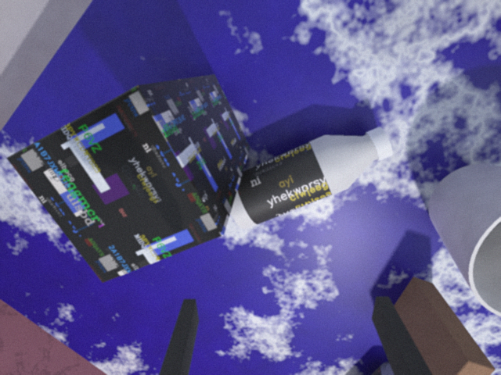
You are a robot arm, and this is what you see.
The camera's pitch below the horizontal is 68 deg.
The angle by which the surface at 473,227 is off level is 82 deg.
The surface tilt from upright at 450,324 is 0 deg.
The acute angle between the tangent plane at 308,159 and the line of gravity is 46 deg.
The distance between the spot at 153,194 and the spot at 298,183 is 6.4 in.
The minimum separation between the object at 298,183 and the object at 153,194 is 0.6 in.
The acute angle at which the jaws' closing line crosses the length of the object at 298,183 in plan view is 24 deg.
